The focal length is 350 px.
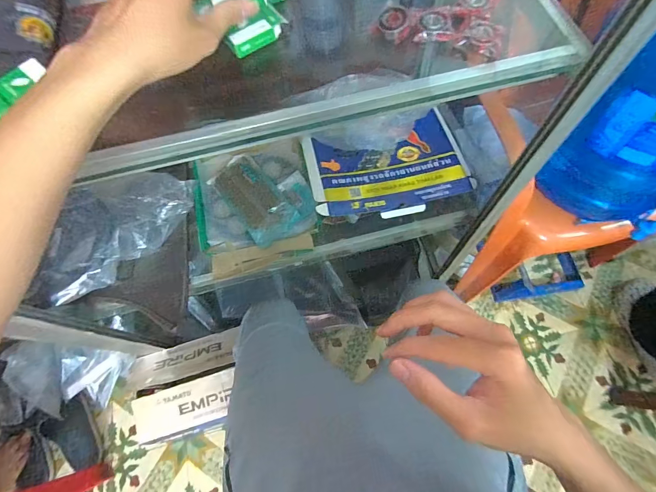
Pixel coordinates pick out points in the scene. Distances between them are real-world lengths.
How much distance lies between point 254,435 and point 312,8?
0.639 metres

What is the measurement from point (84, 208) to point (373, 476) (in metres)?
0.618

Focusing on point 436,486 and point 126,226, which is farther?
point 126,226

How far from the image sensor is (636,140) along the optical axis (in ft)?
1.582

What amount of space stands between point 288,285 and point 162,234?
0.350 m

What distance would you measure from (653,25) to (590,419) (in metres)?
0.963

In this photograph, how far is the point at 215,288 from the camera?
0.925m

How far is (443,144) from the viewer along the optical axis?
2.283ft

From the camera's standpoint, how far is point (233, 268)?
0.657m

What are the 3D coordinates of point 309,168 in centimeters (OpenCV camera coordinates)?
(-3.4, -15.0, 67.2)

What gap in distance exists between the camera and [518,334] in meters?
1.001

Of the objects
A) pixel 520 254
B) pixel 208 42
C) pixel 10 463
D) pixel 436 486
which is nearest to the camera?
pixel 208 42

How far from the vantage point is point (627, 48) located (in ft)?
0.942

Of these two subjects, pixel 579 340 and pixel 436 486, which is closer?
pixel 436 486

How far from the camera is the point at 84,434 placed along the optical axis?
962mm

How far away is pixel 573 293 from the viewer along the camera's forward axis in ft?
3.286

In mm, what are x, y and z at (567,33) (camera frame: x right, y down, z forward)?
(257, -228, 360)

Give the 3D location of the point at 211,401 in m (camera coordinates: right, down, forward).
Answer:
(-0.257, 0.346, 0.818)

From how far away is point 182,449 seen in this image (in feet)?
3.135

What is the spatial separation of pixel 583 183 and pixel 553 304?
536 mm

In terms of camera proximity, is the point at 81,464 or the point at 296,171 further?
the point at 81,464

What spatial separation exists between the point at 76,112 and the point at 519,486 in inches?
23.88

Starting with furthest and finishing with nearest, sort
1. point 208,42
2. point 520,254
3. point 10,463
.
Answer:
point 10,463 → point 520,254 → point 208,42
